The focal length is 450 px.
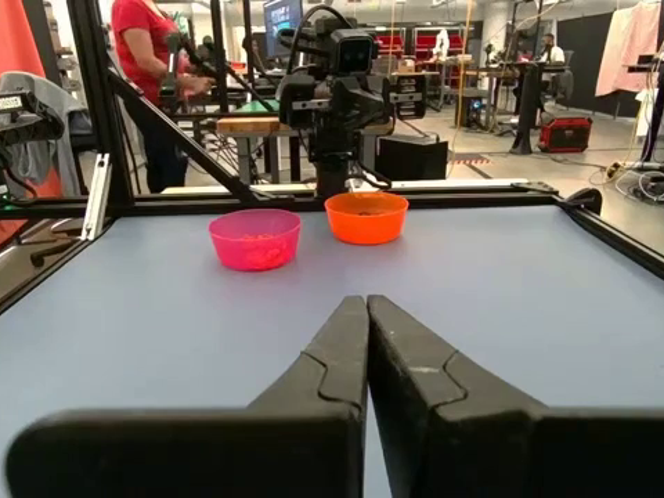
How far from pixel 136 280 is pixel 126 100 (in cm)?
35.3

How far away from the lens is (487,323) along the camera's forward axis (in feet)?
1.392

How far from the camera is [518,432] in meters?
0.038

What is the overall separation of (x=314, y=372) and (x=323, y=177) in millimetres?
678

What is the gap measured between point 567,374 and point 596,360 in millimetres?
36

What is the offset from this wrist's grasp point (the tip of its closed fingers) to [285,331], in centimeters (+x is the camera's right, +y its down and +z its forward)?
(-5.0, 5.7, 30.4)

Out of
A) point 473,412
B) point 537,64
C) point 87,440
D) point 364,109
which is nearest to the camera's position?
point 87,440

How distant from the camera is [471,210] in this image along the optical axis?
2.387ft

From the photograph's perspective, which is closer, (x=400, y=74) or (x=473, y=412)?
(x=473, y=412)

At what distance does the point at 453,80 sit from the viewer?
17.298ft

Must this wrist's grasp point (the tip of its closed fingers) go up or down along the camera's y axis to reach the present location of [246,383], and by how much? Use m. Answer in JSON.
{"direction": "down", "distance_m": 0.086}

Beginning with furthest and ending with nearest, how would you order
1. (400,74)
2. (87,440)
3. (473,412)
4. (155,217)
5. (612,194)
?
1. (612,194)
2. (155,217)
3. (400,74)
4. (473,412)
5. (87,440)

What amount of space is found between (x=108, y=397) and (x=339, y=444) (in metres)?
0.355

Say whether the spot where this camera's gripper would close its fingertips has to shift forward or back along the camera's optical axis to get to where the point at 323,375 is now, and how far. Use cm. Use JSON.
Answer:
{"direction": "back", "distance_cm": 4.2}

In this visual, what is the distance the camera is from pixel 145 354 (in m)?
0.381

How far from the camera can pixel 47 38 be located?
111.95 inches

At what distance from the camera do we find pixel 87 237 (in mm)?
636

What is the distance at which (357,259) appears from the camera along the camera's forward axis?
0.562 metres

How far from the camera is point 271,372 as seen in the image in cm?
35.9

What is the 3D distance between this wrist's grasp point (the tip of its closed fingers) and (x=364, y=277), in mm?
405

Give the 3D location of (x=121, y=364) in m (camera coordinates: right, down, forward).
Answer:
(-0.177, 0.097, 0.369)

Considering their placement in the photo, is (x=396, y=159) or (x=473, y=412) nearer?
(x=473, y=412)

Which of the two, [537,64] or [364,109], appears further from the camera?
[537,64]

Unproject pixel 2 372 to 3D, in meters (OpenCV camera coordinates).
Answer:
(-0.273, 0.103, 0.359)

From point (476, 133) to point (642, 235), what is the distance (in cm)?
290.1

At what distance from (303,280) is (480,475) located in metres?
0.467

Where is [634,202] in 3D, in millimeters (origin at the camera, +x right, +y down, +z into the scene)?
(2277, -350, 3438)
